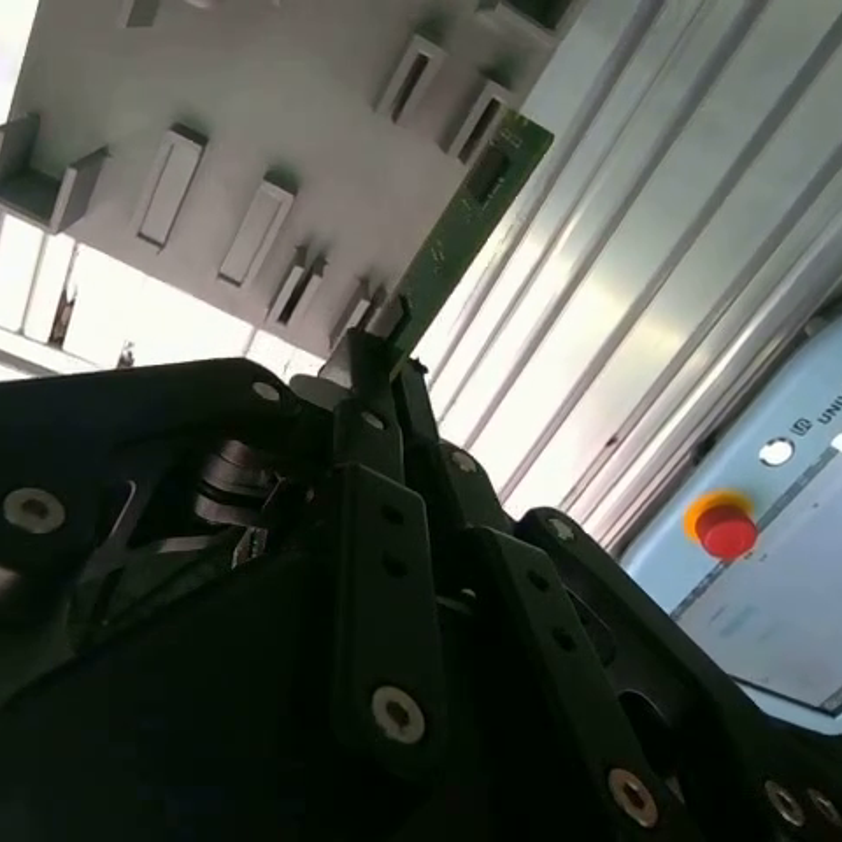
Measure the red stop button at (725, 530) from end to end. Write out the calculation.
Actual span ≈ 3.1 cm
Opposite edges: (710, 507), (742, 555)
Span in pixels = √((742 − 710)² + (555 − 507)²) = 58 px
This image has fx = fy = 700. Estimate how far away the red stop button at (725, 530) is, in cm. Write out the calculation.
Depth = focal length × actual span / span in pixels = 700 × 3.1 / 58 = 37.4 cm
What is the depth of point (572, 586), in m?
0.114
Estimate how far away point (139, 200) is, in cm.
33.4
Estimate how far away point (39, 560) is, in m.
0.070
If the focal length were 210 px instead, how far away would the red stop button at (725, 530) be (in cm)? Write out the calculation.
Depth = focal length × actual span / span in pixels = 210 × 3.1 / 58 = 11.2 cm
